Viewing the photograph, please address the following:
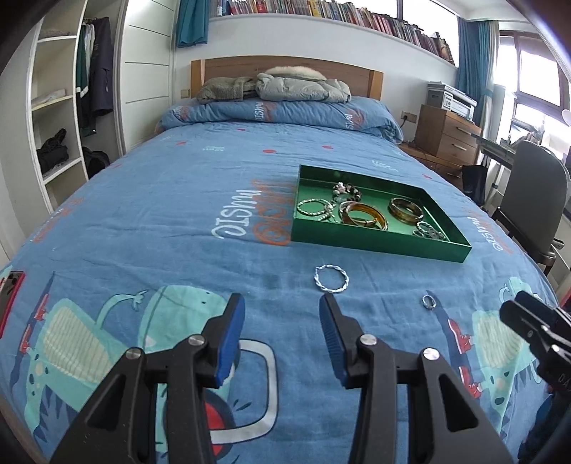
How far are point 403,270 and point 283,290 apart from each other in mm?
162

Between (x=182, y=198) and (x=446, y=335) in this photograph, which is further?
(x=182, y=198)

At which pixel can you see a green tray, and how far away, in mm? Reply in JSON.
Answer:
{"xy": [375, 246], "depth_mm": 278}

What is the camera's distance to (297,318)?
0.204 m

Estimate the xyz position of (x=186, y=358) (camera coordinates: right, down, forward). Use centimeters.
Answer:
(-3.4, 4.2, 6.5)

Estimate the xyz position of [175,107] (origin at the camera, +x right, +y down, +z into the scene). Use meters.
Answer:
(-0.676, -0.838, 1.081)

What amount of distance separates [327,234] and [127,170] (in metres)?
0.625

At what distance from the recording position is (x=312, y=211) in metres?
0.351

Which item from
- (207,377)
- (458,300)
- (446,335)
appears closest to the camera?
(207,377)

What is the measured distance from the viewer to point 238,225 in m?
0.308

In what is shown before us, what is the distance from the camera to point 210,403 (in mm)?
135

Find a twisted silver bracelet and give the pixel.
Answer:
(331, 278)

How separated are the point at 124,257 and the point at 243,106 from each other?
1.183 metres

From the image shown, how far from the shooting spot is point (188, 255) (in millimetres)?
257

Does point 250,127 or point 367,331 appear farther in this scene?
point 250,127

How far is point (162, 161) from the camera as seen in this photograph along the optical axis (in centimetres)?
55.4

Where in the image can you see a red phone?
[11, 299]

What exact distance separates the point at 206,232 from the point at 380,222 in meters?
0.263

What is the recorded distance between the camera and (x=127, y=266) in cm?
23.3

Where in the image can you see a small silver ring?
(429,302)

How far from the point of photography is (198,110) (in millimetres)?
1092
